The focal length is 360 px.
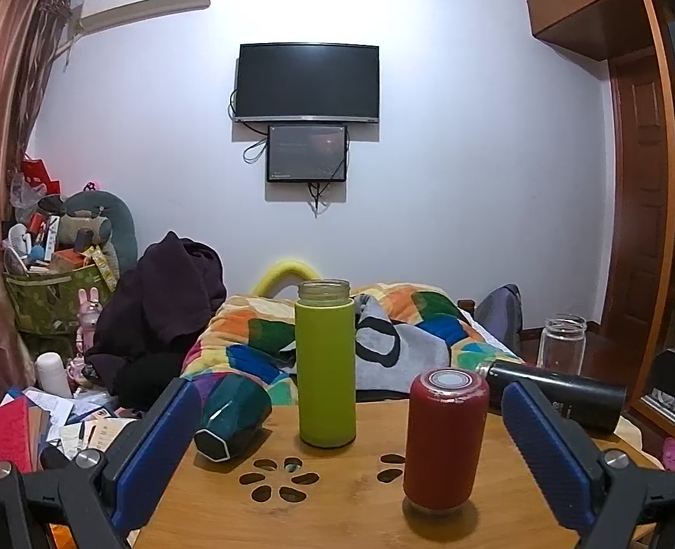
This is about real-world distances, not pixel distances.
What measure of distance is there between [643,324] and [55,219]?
3521 millimetres

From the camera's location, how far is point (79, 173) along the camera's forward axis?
5.428 feet

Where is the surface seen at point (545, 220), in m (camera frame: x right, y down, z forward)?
(1.311, -0.346, 2.011)

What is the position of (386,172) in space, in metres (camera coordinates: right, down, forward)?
(0.258, -0.539, 1.858)

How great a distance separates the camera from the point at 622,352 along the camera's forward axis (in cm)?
187.8

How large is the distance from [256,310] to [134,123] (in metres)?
1.443

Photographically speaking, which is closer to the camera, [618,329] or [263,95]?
[263,95]

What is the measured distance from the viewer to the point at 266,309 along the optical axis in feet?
3.391

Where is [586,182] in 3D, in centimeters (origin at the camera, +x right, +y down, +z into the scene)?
(168.7, -63.9, 199.6)

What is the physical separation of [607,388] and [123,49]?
2462mm

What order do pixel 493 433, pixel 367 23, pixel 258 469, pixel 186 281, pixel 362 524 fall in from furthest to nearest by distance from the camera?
pixel 367 23, pixel 186 281, pixel 493 433, pixel 258 469, pixel 362 524

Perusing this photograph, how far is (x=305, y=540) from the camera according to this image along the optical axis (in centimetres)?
23.2

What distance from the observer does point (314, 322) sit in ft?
1.148

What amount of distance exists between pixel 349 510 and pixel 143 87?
2135 millimetres

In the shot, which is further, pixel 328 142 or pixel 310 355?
pixel 328 142

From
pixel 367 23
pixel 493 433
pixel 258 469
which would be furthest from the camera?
pixel 367 23

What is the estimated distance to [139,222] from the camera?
176.6cm

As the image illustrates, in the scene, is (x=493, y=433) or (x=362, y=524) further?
(x=493, y=433)

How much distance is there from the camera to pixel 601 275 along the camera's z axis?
6.993 ft

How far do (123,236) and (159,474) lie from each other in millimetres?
1919

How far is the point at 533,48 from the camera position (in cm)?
177.1

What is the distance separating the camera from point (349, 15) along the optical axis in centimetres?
164.7

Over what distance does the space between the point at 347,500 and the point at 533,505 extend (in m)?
0.172
